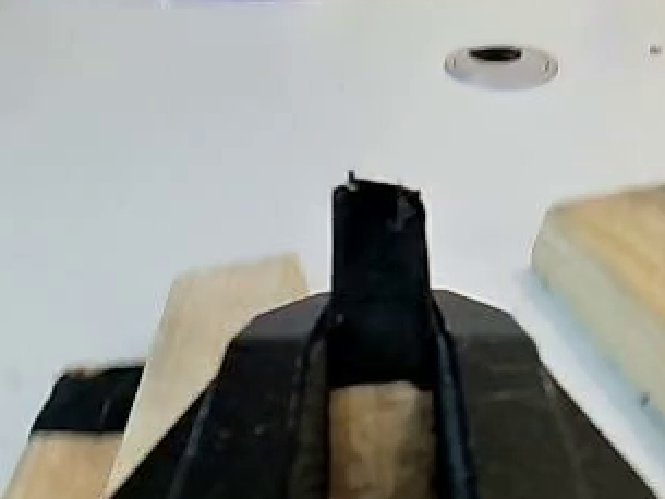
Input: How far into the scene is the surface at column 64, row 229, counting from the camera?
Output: 24.5 cm
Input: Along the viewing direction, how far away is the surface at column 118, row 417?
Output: 15.5 cm
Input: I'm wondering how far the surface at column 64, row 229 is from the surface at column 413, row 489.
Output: 20.3 cm
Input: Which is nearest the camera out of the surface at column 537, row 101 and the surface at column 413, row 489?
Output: the surface at column 413, row 489
